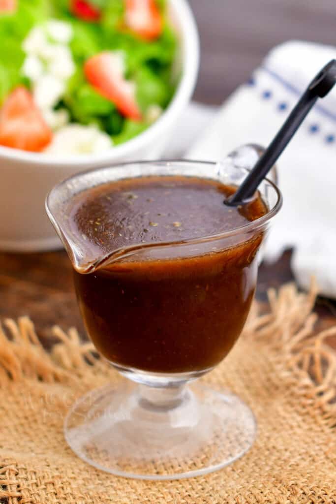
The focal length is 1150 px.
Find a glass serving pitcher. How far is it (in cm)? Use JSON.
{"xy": [162, 330], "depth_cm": 39.8}
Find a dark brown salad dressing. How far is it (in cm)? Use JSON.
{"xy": [169, 284], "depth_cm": 38.9}
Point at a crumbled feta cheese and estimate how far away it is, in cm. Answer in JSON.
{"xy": [79, 141], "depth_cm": 59.5}
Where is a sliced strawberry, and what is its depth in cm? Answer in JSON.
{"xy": [112, 82], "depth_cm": 63.3}
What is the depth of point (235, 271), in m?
0.402
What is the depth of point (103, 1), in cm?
67.4
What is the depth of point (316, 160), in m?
0.612
